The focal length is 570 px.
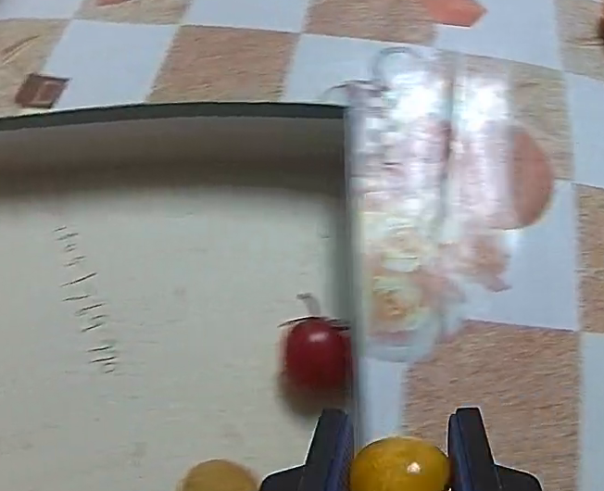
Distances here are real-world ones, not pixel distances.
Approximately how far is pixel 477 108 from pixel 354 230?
8.4 centimetres

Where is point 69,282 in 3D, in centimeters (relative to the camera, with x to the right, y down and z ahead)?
(-8.9, 1.3, 20.5)

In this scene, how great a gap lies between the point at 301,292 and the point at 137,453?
8.0 centimetres

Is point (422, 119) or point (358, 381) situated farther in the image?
point (422, 119)

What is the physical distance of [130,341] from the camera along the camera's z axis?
194mm

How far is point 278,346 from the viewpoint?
7.61 inches

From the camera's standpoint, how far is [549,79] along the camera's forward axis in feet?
0.81

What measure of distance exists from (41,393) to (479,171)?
0.19 m

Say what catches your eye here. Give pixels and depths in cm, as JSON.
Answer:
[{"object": "yellow kumquat", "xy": [401, 486], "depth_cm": 10.4}, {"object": "white tray", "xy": [100, 165], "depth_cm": 22.5}, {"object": "tomato", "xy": [318, 355], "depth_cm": 17.5}]

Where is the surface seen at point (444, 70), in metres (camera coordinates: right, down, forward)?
(0.064, -0.082, 0.250)

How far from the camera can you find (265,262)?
0.679 feet

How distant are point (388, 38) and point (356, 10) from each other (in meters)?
0.03

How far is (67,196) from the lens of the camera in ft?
0.72

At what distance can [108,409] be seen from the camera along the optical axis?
0.18 meters

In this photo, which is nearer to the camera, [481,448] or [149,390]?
[481,448]

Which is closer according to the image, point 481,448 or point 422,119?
point 481,448

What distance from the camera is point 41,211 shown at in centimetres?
21.9

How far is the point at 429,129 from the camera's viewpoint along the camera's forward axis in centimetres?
23.5
